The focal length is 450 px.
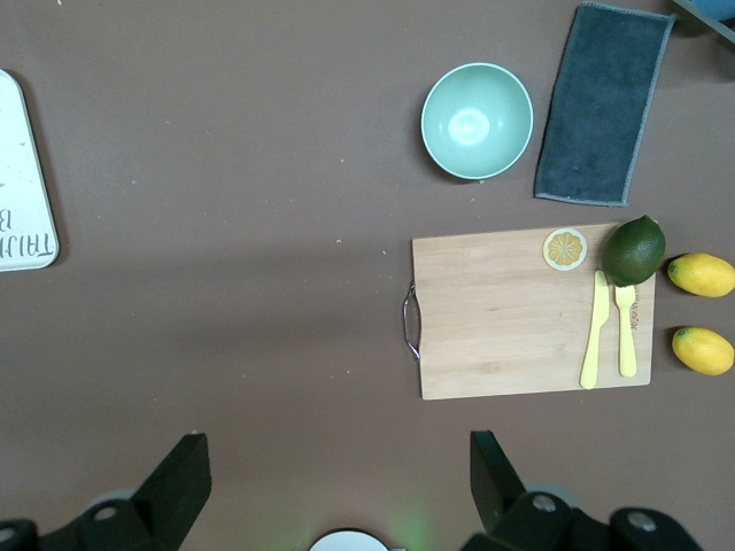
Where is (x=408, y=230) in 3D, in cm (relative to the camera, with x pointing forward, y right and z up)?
(60.5, 5.2, 6.4)

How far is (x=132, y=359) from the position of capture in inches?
25.80

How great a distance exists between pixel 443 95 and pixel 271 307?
0.363m

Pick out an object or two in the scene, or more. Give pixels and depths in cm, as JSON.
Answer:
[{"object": "cutting board", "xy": [505, 312], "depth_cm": 62.0}, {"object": "mint-green bowl", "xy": [477, 121], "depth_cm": 56.6}, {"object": "dark cloth", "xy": [601, 103], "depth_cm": 56.4}]

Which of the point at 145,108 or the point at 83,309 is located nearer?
the point at 145,108

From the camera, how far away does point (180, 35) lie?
0.563m

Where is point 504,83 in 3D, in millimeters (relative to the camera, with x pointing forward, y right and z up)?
(532, 162, 234)

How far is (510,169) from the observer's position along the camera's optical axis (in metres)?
0.586

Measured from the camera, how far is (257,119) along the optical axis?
1.909 feet

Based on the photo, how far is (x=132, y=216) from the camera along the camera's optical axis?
0.612 m

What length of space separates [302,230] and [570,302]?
383 millimetres

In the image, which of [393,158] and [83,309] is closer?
[393,158]

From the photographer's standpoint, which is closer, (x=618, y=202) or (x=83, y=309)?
(x=618, y=202)

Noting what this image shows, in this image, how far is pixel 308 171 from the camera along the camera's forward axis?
0.594 m

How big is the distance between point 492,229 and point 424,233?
0.301 ft

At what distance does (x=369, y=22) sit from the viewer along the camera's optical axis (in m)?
0.554

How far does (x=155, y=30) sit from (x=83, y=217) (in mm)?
270

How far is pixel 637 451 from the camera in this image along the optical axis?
0.662 m
